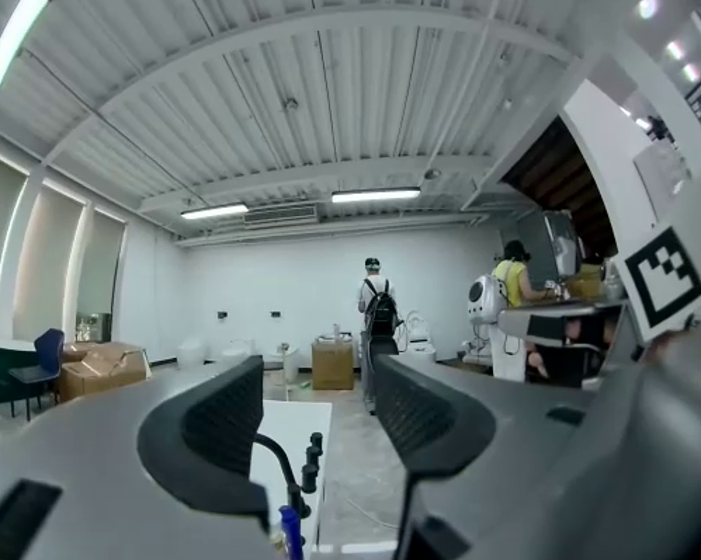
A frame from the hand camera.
The spot at (180, 211) has a depth from the camera of 2.9m.
In this image, the depth of the spot at (218, 218) is roughly 3.4m.
In this image, the depth of the spot at (210, 152) is roughly 1.9m.
